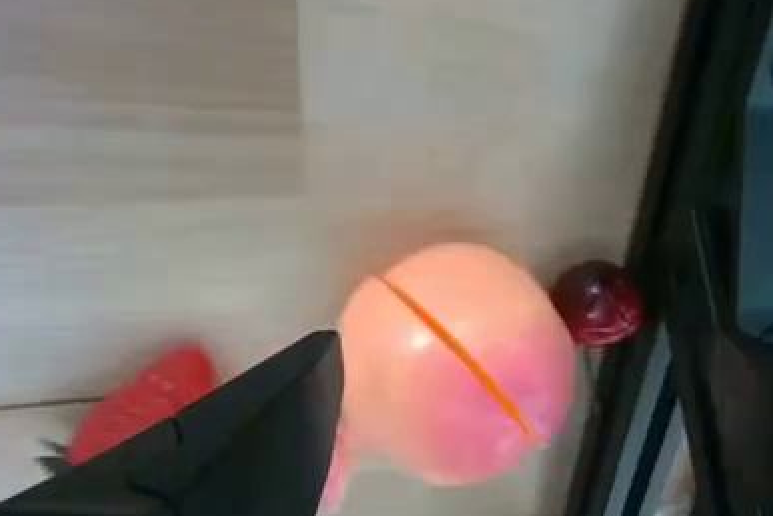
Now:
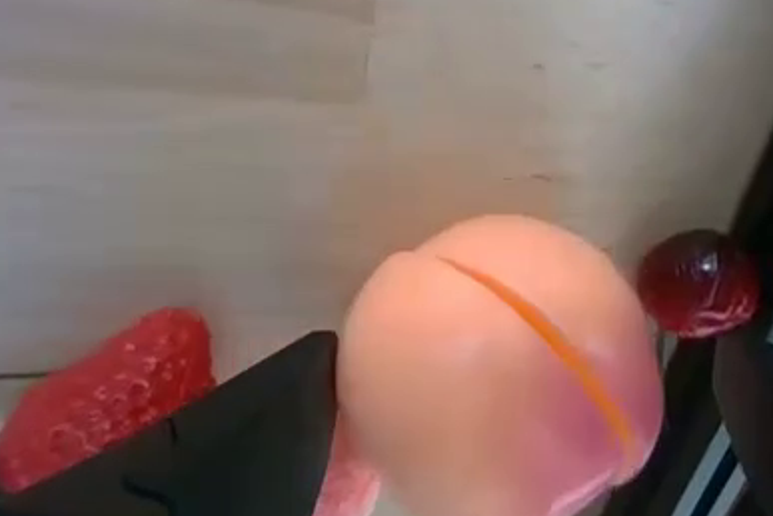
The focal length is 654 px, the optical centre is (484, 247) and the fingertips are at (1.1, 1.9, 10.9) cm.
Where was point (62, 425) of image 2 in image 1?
[108, 431]
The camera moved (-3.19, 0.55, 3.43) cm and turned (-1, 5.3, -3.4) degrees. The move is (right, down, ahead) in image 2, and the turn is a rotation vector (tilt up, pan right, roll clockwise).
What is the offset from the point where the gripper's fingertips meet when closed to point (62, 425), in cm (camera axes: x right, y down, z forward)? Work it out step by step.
In image 1: (108, 431)
Lens distortion: small
Without the rotation = (108, 431) rotated by (1, -5.3, 3.4) degrees = (14, 404)
Parallax in x = 14 − 62 = -48 px
Pixels from centre = 14 − 484 = -470 px
Depth = (focal length × move right − pixels from centre × move ahead) ÷ parallax = (654 × (-3.19) − (-470) × 3.43) ÷ (-48) = (-2086.26 − (-1612.1)) ÷ (-48) = -474.16 ÷ (-48) = 9.9 cm
Right of the camera = (x − centre x) × depth ÷ focal length = (62 − 484) × 9.9 ÷ 654 = -6.4 cm
Down from the camera = (y − centre y) × depth ÷ focal length = (425 − 247) × 9.9 ÷ 654 = 2.7 cm
From the fingertips = (right, down, depth) − fingertips = (-6.4, 2.7, 9.9) − (1.1, 1.9, 10.9) = (-7.5, 0.8, -1.0) cm
Would the fingertips close on that exact spot? no
